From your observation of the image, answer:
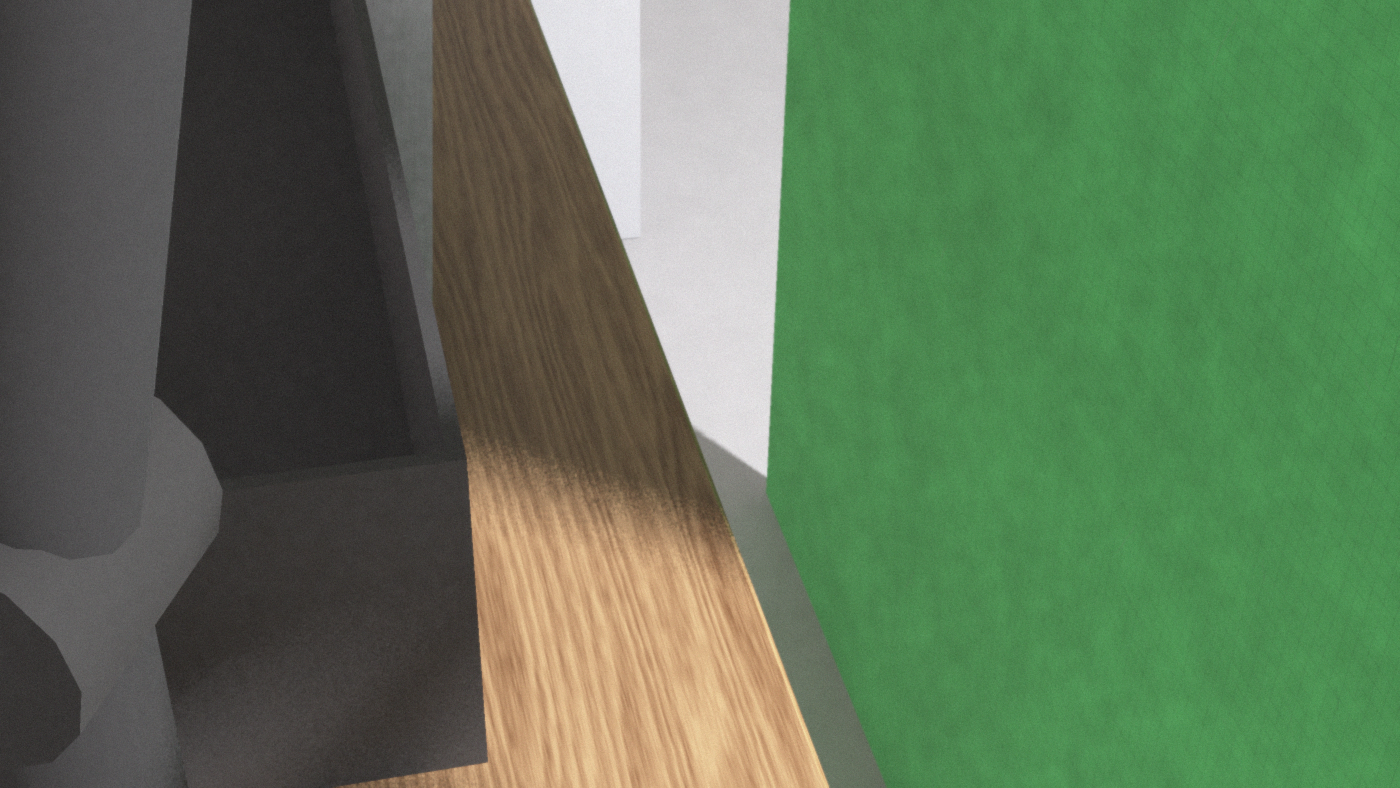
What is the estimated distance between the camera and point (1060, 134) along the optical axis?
1139 mm

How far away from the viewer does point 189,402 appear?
745 mm

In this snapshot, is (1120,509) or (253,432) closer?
(253,432)

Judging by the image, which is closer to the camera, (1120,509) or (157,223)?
(157,223)

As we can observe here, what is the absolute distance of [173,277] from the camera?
0.812m

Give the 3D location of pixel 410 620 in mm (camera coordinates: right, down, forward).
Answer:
(-83, 65, 566)

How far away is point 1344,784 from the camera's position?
35.81 inches

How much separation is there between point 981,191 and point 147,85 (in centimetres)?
97.4

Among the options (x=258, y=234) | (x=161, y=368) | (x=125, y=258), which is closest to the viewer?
(x=125, y=258)

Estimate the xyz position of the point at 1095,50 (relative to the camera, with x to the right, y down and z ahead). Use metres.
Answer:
(0.215, -0.187, 1.076)

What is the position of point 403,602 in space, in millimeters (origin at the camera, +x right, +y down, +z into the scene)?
(-84, 59, 561)

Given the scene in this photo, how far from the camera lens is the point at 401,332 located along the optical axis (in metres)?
0.702

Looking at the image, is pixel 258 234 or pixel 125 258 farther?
pixel 258 234

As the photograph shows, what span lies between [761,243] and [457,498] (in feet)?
6.073

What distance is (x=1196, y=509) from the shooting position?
3.366 ft

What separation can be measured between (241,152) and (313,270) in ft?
0.348

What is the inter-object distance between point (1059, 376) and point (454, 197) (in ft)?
1.508

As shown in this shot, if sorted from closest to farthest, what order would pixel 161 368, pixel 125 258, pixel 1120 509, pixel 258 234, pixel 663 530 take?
1. pixel 125 258
2. pixel 663 530
3. pixel 161 368
4. pixel 258 234
5. pixel 1120 509

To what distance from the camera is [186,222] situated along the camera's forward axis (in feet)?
2.774

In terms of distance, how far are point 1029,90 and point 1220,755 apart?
40.3cm

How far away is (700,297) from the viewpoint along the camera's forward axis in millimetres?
2283

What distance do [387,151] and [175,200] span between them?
22.9 cm

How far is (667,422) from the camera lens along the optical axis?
0.746 m
